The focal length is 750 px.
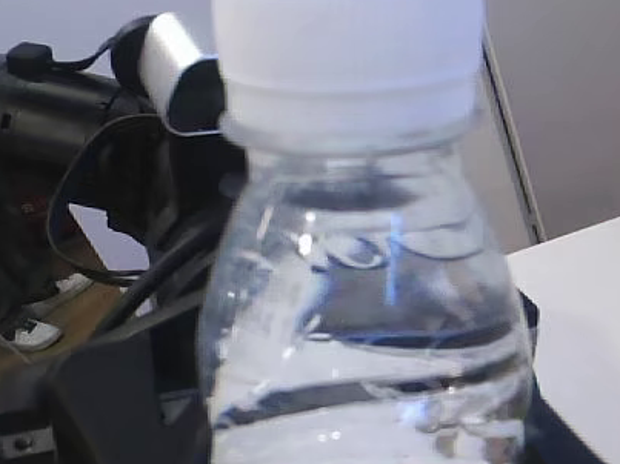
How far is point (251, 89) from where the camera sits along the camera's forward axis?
3.33 inches

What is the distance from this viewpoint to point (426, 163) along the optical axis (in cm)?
8.4

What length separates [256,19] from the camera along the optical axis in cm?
8.2

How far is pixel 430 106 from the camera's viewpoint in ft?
0.267

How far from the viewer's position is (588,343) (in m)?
0.639

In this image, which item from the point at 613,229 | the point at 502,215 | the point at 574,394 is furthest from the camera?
the point at 502,215

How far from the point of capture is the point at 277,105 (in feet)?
0.274

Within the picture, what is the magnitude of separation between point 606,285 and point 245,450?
2.218 feet

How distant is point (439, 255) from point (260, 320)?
0.022 metres

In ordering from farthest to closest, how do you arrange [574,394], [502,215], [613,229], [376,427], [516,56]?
[502,215] → [516,56] → [613,229] → [574,394] → [376,427]

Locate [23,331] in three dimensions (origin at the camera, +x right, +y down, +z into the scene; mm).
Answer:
(-1195, 419, 3285)

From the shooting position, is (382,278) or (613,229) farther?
(613,229)

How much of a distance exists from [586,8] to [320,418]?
1.254 metres

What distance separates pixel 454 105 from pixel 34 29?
134.1 centimetres

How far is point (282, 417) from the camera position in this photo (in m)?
0.083

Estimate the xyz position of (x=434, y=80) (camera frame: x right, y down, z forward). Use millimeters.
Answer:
(13, -16, 81)

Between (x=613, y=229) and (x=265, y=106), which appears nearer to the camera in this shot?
(x=265, y=106)

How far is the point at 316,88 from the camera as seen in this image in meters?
0.081

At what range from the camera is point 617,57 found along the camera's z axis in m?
1.234

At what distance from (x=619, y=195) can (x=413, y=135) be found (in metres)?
1.372

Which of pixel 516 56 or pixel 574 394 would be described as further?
pixel 516 56

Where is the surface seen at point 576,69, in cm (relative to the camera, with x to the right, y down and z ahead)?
(44.0, -26.9, 123.2)
